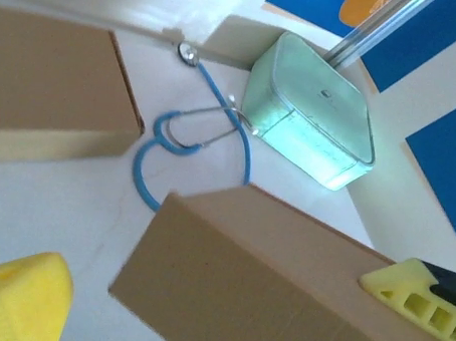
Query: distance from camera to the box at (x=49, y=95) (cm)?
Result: 38.9 centimetres, roughly.
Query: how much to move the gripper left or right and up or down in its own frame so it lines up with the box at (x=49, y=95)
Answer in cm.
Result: Move 21.3 centimetres left and 7.0 centimetres down.
